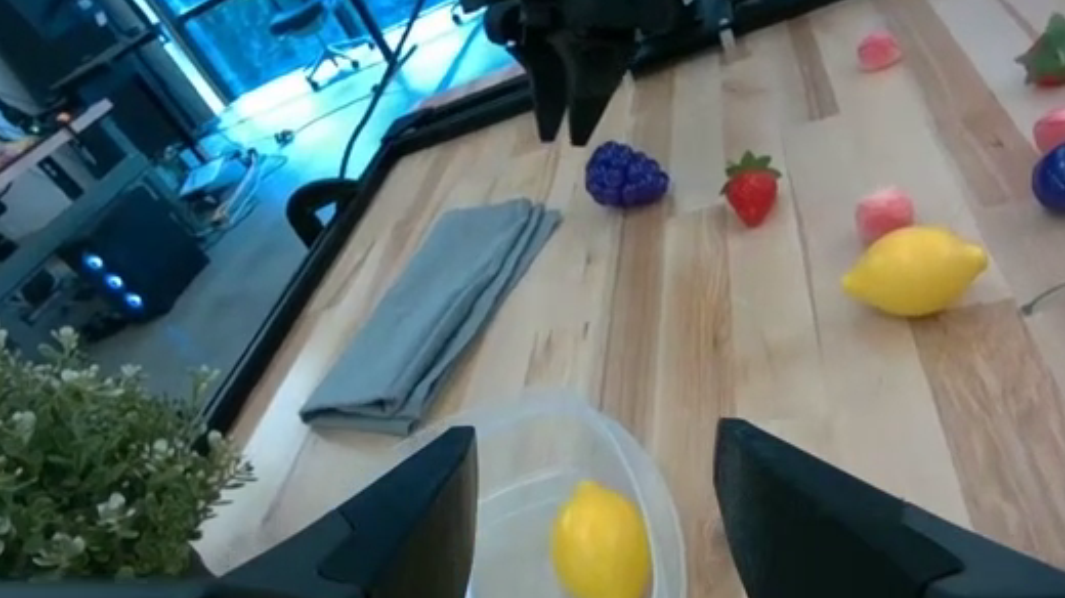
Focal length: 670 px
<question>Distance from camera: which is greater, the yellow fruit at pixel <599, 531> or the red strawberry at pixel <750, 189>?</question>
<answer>red strawberry</answer>
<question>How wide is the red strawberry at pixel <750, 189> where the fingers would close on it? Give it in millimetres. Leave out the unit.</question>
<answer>36</answer>
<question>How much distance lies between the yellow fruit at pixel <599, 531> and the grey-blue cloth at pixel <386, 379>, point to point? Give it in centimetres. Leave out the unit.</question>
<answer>22.4</answer>
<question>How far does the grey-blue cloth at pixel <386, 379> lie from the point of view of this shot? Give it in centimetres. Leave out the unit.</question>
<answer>44.8</answer>
